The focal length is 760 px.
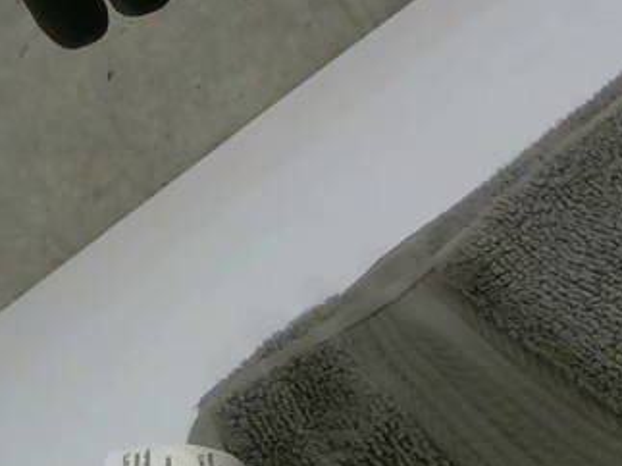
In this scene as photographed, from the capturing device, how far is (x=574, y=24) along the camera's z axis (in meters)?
0.392

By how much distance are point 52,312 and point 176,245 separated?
0.113 m

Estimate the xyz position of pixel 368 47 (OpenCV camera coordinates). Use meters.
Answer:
(0.049, -0.156, 0.626)

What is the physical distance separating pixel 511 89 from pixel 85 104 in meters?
0.369

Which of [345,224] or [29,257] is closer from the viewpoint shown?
[345,224]

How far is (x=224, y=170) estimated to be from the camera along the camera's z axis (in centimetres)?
57.2

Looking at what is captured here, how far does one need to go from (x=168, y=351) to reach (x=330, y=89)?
281 millimetres

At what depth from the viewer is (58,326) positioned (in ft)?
1.657

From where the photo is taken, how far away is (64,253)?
632 millimetres

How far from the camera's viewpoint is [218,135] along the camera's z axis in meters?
0.649

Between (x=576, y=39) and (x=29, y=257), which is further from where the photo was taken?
(x=29, y=257)

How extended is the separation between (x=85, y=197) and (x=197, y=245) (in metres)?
0.202

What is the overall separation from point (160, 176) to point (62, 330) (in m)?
0.188

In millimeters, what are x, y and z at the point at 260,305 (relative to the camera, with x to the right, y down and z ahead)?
(-22, 32, 348)

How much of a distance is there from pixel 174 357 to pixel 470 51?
25.5cm

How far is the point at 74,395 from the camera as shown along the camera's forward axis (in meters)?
0.394

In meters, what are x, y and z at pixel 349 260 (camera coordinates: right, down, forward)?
(0.017, 0.012, 0.331)

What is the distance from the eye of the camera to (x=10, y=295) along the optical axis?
0.627m

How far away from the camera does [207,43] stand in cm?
62.8

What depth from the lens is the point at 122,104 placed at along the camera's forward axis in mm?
619
